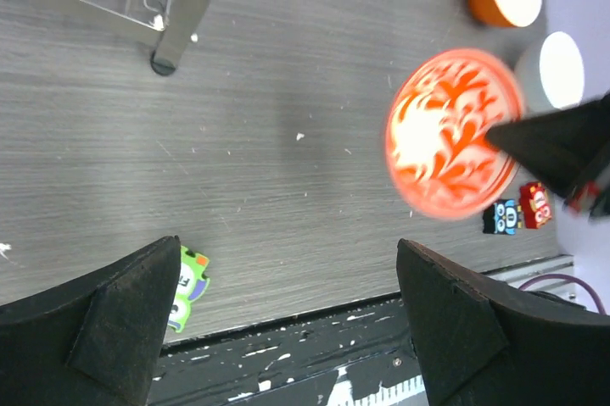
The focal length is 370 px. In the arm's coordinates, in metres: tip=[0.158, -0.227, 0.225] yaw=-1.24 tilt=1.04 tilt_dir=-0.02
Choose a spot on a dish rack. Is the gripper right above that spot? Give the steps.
Dish rack: pixel (157, 23)
Going straight down, the gripper lands at: (171, 239)
Offset right in the picture ≈ -0.030 m
Offset up in the picture ≈ 0.156 m
Picture right, in the arm's axes = (cos(yaw), sin(yaw)) = (cos(-1.24), sin(-1.24)) = (0.325, -0.946)
Picture up, in the arm's axes = (-sin(yaw), cos(yaw)) = (0.946, 0.325)
Move = offset right × picture right + offset up × picture up = -0.030 × (0.325, -0.946) + 0.156 × (0.946, 0.325) = (0.138, 0.079) m
Goal = tip + move = (0.158, -0.227) + (0.138, 0.079) = (0.296, -0.148) m
Distance to move = √(0.138² + 0.079²) = 0.159 m
Lined up (within 0.02 m)? 0.159 ≥ 0.02, so no
